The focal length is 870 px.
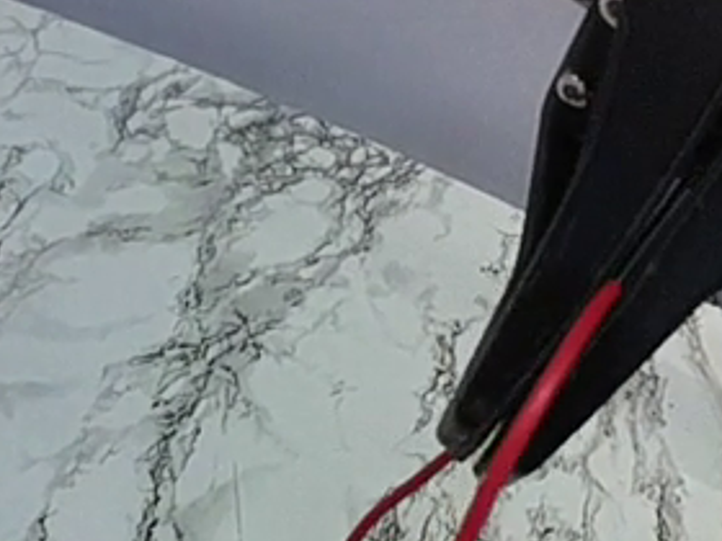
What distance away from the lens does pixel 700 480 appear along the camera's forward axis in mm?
523

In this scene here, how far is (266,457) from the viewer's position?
438 mm

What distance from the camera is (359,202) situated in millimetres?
619

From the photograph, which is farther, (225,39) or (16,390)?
(225,39)

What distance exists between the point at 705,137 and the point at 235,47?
678mm

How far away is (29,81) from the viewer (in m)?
0.612

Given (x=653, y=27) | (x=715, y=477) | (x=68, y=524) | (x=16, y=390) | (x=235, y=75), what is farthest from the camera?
(x=235, y=75)

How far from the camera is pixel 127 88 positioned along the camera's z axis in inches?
25.22

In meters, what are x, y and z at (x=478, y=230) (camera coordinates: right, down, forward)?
(0.087, -0.030, 0.641)

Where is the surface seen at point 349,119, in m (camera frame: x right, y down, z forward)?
(-0.009, -0.129, 0.737)

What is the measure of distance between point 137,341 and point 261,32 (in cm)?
34.8

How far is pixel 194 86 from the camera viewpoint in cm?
66.8

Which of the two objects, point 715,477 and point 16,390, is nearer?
point 16,390

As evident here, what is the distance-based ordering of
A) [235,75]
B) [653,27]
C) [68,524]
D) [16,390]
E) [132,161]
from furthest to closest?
[235,75], [132,161], [16,390], [68,524], [653,27]

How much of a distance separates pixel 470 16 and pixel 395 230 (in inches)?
7.36

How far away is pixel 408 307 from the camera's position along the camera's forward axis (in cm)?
55.4

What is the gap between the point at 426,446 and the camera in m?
0.475

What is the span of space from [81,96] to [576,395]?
0.589m

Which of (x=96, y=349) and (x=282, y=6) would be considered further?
(x=282, y=6)

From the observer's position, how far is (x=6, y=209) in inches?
20.02

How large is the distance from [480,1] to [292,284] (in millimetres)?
279

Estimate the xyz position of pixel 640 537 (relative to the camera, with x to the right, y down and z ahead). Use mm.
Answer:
(165, 152, 474)

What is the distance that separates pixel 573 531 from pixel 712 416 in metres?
0.174
